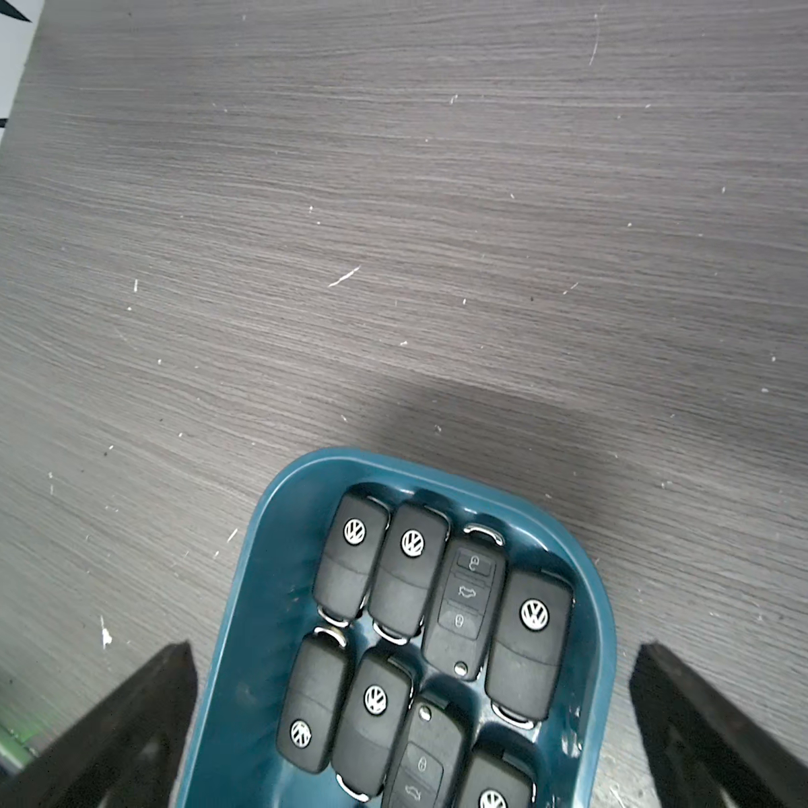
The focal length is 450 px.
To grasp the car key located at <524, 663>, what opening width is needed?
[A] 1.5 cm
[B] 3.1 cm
B
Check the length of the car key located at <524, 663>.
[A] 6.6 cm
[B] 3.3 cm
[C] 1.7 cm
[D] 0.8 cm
A
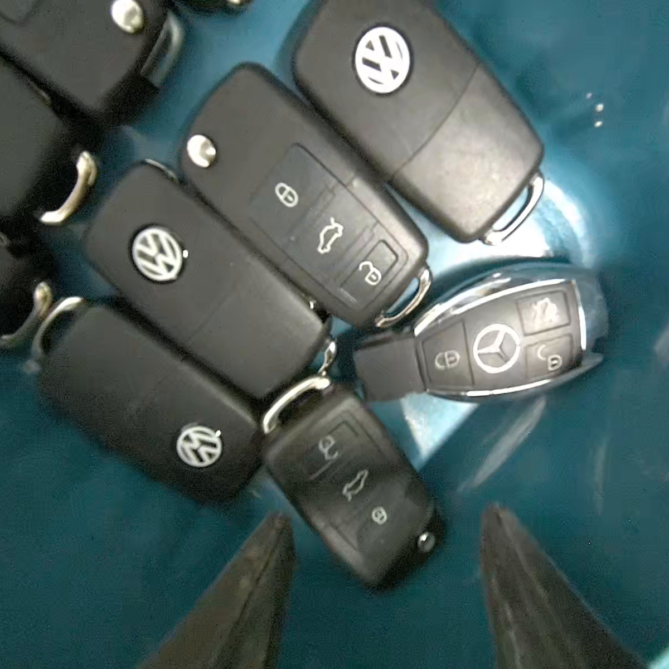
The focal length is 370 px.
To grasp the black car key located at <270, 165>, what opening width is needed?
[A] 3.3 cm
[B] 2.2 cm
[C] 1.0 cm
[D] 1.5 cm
A
